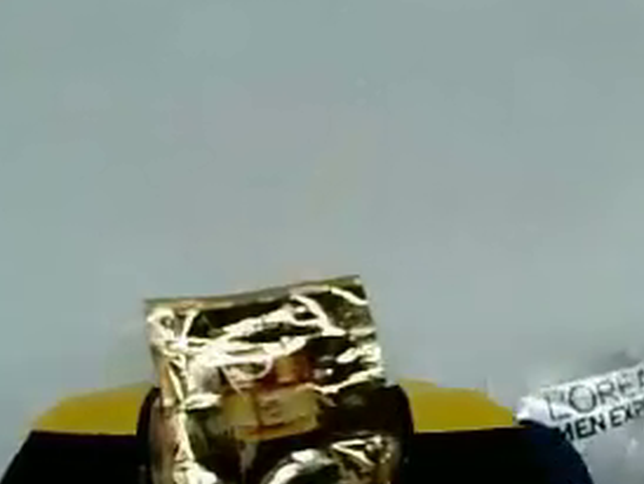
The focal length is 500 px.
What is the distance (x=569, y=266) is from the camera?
0.186 meters

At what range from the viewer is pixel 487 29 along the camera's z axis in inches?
9.82

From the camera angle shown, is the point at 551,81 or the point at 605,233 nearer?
the point at 605,233

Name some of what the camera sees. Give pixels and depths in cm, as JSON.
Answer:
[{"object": "white tabletop", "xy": [236, 45], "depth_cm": 21.3}, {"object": "gold foil packet", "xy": [264, 398], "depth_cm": 12.8}]

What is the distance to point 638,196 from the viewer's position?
21.1 centimetres

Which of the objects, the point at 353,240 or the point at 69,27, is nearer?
the point at 353,240

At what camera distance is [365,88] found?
0.696ft

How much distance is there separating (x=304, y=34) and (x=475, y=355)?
0.533 ft

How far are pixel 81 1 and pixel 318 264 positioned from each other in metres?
0.186

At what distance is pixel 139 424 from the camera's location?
8.8cm

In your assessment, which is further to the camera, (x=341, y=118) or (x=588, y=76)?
(x=588, y=76)

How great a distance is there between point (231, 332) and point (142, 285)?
0.131 ft

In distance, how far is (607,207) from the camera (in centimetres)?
20.4

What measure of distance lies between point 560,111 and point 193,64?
18.1cm

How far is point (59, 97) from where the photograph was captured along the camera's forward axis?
0.606 feet

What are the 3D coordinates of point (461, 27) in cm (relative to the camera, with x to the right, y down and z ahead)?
(7.9, -11.4, 24.6)

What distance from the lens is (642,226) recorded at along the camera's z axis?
203 millimetres

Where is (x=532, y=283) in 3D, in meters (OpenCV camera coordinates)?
(0.081, 0.017, 0.180)
